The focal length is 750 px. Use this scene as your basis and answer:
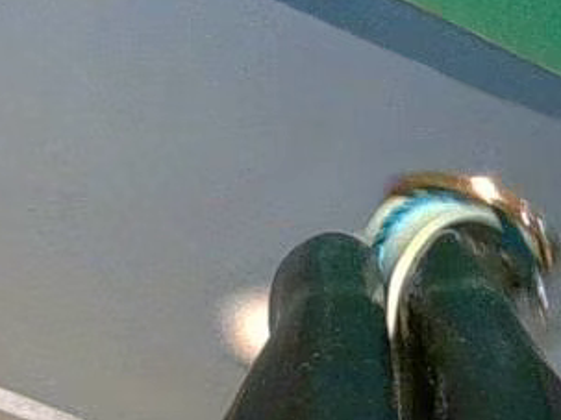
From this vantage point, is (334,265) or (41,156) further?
(41,156)

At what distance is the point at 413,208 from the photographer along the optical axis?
9.9 cm

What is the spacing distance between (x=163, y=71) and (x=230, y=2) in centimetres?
6.6

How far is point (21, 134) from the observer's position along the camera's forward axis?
51.7 centimetres

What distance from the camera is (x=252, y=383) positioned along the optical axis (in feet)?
0.228

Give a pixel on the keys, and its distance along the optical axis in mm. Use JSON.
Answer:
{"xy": [463, 204], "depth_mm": 98}

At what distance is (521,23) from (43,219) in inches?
14.58

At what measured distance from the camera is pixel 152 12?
0.430m

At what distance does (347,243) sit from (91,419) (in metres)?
0.726

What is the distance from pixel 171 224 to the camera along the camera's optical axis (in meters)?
0.538

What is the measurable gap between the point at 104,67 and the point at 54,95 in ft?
0.151

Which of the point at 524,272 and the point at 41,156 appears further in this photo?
the point at 41,156

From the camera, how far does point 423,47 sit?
0.403 metres

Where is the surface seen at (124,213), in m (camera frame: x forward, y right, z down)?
(0.542, -0.111, 0.003)

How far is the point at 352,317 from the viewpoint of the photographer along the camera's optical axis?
0.238 feet

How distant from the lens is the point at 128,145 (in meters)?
0.499

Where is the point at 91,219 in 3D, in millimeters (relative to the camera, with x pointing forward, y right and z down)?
(555, -138, 7)

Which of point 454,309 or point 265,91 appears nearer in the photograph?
point 454,309
